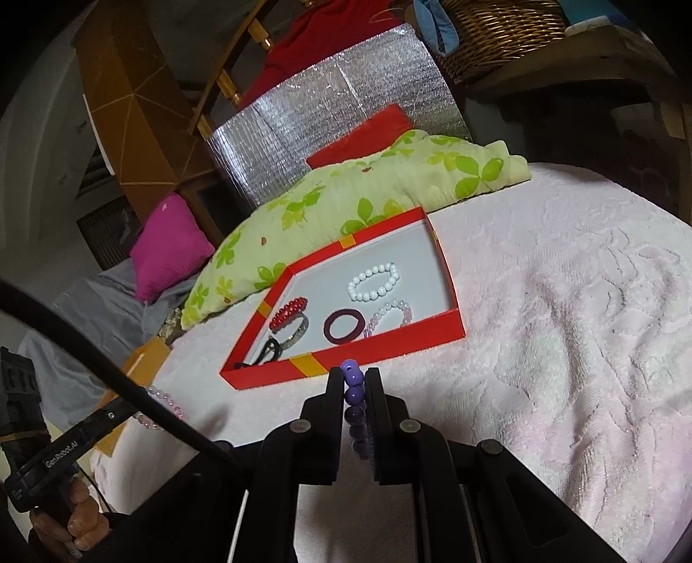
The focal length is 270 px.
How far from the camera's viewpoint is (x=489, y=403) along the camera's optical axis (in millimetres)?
140

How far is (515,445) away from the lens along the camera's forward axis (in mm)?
107

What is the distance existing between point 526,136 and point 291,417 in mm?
1146

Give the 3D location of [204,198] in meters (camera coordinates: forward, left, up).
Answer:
(0.954, 0.632, 0.458)

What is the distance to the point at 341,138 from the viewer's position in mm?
869

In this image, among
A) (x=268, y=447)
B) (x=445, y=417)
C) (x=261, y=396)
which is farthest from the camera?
(x=261, y=396)

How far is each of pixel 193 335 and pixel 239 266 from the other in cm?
22.1

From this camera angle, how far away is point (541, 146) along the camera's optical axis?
0.694 metres

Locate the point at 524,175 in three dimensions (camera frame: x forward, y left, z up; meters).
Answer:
(0.367, -0.318, 0.236)

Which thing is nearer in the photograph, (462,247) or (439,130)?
(462,247)

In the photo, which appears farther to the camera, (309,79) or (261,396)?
(309,79)

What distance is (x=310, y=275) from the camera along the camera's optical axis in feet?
1.471

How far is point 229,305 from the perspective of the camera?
59.5 centimetres

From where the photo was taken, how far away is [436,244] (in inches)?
12.06

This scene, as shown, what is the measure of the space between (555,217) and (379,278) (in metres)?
0.252

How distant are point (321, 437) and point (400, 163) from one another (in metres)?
0.471

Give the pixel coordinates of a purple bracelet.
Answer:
(355,402)

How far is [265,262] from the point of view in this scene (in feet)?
1.718
